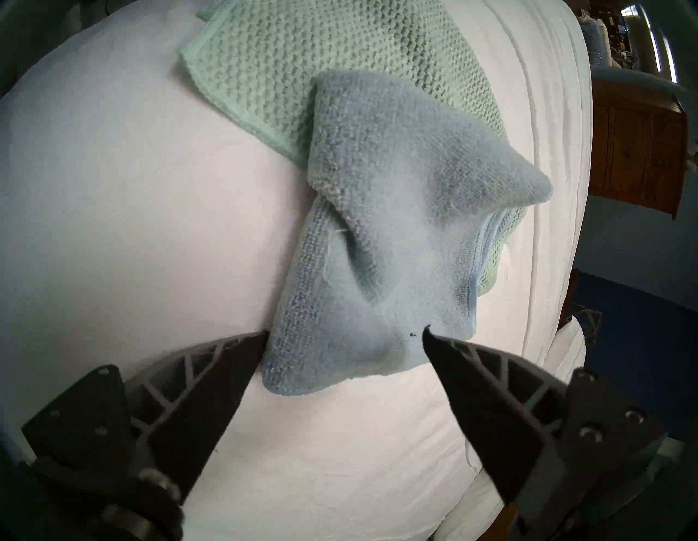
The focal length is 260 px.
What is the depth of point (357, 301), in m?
0.117
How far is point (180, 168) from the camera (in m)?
0.083
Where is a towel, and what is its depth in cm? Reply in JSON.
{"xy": [415, 181], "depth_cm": 11.6}
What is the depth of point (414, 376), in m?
0.207
